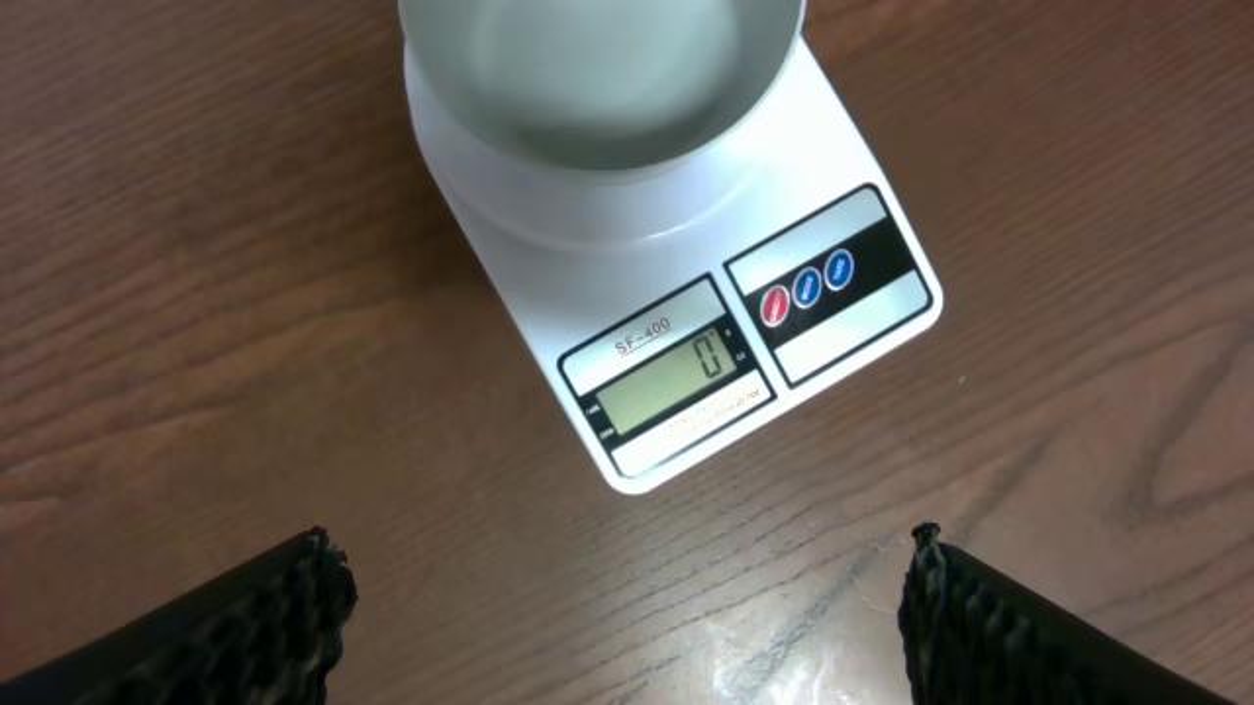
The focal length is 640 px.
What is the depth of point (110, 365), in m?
0.258
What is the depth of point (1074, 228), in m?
0.268
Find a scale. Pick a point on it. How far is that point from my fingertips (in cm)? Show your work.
Where the fingertips would meet: pixel (625, 578), depth ≈ 9.5 cm
Scale: pixel (712, 281), depth ≈ 24.3 cm
Forward = object depth − fingertip depth = 24.3 − 9.5 = 14.8 cm
Right of the fingertips ≈ 3.1 cm
Down from the fingertips ≈ -6.1 cm
Total distance = √(forward² + right² + down²) = √(14.8² + 3.1² + (-6.1)²) = 16.3 cm
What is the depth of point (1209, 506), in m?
0.261
